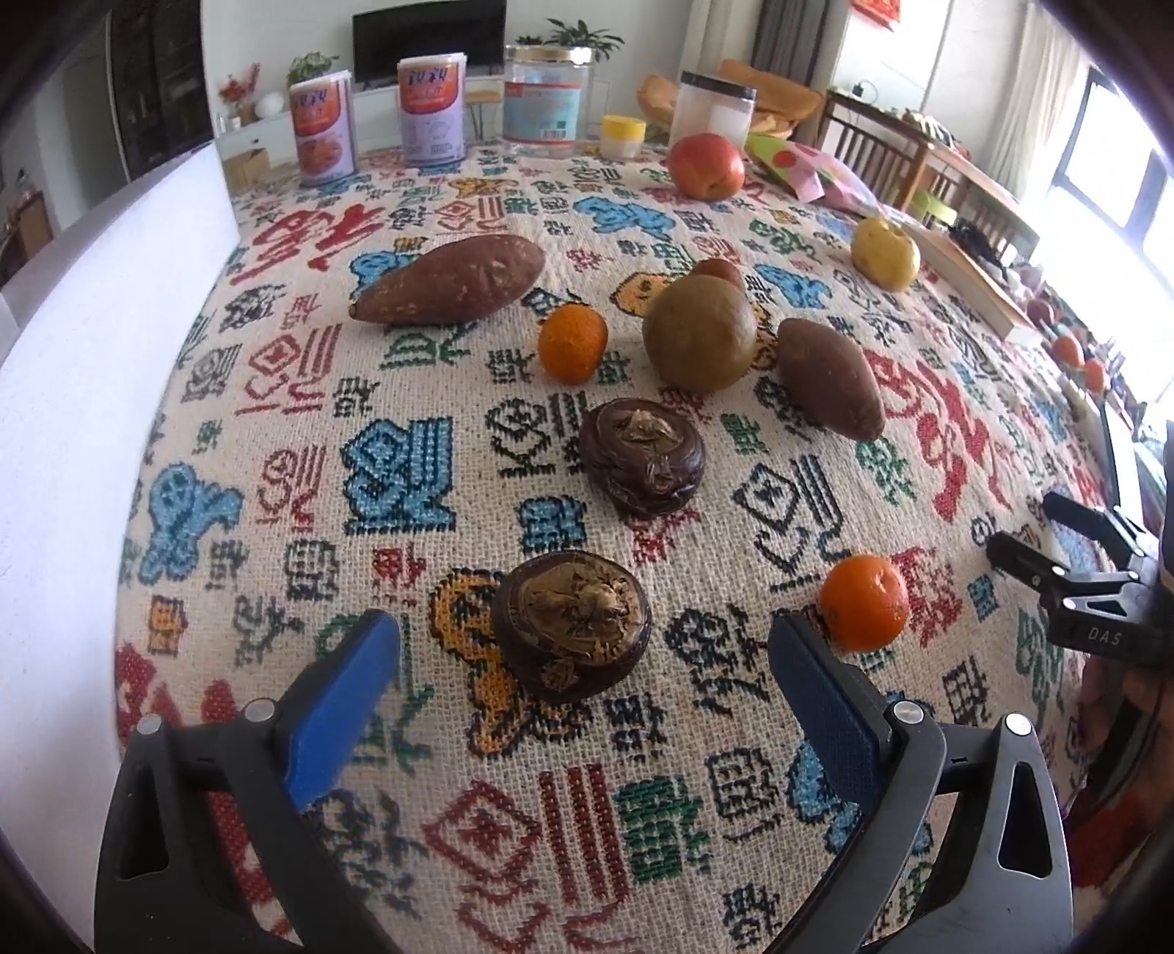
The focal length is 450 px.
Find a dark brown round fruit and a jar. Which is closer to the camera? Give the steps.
Dark brown round fruit: at (572, 621), depth ≈ 10.7 cm
Jar: at (703, 114), depth ≈ 34.4 cm
Depths: 10.7 < 34.4
Closer to the camera: dark brown round fruit
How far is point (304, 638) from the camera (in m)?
0.118
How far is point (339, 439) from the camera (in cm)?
16.0
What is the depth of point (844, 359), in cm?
16.6
